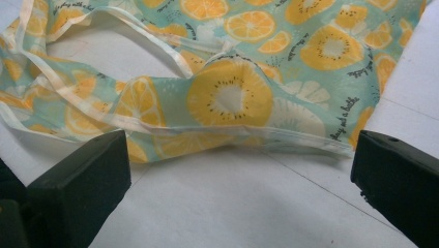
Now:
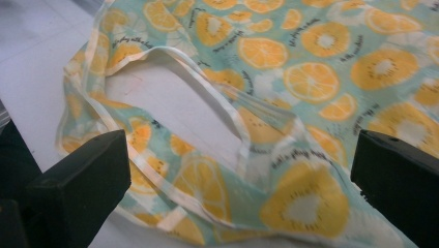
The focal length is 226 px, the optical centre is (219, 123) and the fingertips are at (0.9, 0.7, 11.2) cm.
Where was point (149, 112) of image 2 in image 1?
[95, 67]
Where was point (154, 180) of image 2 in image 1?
[98, 117]
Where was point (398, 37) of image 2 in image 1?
out of view
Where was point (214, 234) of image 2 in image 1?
[156, 149]
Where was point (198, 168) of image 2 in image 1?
[134, 88]
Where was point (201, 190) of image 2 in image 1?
[137, 106]
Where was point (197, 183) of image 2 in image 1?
[134, 101]
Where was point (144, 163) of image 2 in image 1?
[89, 107]
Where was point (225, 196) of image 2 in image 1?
[156, 100]
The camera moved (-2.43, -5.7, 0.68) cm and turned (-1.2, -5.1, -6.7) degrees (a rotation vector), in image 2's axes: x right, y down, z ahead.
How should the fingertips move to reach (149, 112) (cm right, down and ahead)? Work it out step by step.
In image 1: (95, 67)
Lens distortion: small
With the camera's turn undone = (95, 67) rotated by (1.2, 5.1, 6.7) degrees = (127, 52)
Disparity in y = 52 - 112 = -60 px
Pixels from centre = 52 - 123 = -71 px
Depth = (focal length · move down - pixels from centre · move ahead) / disparity = (226 · (-5.7) - (-71) · 0.68) / (-60) = (-1288.2 - (-48.28)) / (-60) = -1239.92 / (-60) = 20.7 cm
Right of the camera = (x - centre x) · depth / focal length = (149 - 219) · 20.7 / 226 = -6.4 cm
Down from the camera = (y - centre y) · depth / focal length = (112 - 123) · 20.7 / 226 = -1.0 cm
From the fingertips = (right, down, depth) - fingertips = (-6.4, -1.0, 20.7) - (0.9, 0.7, 11.2) = (-7.3, -1.7, 9.5) cm
Between the fingers? no
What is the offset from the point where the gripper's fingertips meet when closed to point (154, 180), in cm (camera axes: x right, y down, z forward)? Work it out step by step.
In image 1: (98, 117)
Lens distortion: small
With the camera's turn undone = (98, 117) rotated by (1.2, 5.1, 6.7) degrees = (124, 100)
Disparity in y = 100 - 180 = -80 px
Pixels from centre = 100 - 123 = -23 px
Depth = (focal length · move down - pixels from centre · move ahead) / disparity = (226 · (-5.7) - (-23) · 0.68) / (-80) = (-1288.2 - (-15.64)) / (-80) = -1272.56 / (-80) = 15.9 cm
Right of the camera = (x - centre x) · depth / focal length = (154 - 219) · 15.9 / 226 = -4.6 cm
Down from the camera = (y - centre y) · depth / focal length = (180 - 123) · 15.9 / 226 = 4.0 cm
From the fingertips = (right, down, depth) - fingertips = (-4.6, 4.0, 15.9) - (0.9, 0.7, 11.2) = (-5.5, 3.3, 4.7) cm
Between the fingers? no
